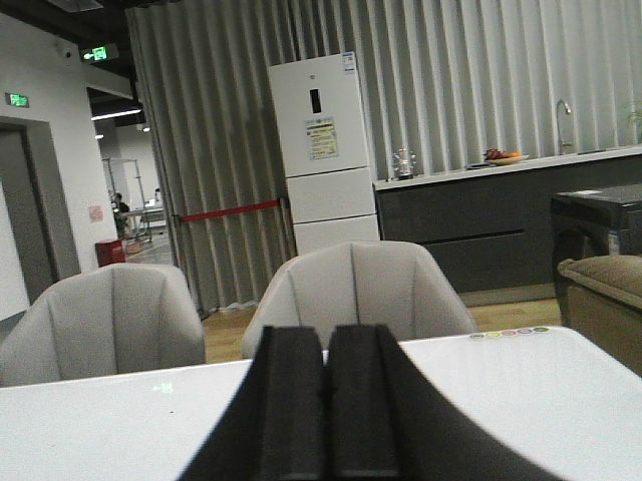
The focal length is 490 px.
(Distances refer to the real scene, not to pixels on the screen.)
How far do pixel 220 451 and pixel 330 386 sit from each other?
0.03m

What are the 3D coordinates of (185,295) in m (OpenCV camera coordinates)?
(-0.324, 0.162, 1.208)

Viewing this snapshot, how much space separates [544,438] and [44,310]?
1125mm

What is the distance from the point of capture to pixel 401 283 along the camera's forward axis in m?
1.05

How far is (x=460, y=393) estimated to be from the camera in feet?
2.29

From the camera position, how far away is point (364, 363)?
100mm

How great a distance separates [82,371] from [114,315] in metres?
0.15

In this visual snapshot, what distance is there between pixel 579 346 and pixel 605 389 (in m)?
0.15

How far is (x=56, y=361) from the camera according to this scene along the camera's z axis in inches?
47.13

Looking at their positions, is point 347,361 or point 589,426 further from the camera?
point 589,426

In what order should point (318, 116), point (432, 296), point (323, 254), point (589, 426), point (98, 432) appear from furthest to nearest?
point (318, 116), point (323, 254), point (432, 296), point (98, 432), point (589, 426)

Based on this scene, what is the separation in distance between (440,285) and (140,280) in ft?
2.42

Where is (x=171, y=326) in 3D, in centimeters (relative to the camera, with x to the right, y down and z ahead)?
(-34.5, 22.9, 116.8)

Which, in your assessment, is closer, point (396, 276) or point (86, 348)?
point (396, 276)

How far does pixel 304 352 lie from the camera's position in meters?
0.10

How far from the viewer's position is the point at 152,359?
47.50 inches

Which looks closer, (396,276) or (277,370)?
(277,370)

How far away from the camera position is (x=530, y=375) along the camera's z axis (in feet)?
2.38

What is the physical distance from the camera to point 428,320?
1.00 metres

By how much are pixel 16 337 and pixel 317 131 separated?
240.2cm

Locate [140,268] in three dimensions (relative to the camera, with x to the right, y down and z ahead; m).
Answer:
(-0.451, 0.100, 1.266)

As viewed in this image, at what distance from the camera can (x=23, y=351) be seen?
115.2cm

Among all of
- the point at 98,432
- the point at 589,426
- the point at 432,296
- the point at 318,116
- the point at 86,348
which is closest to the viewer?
the point at 589,426
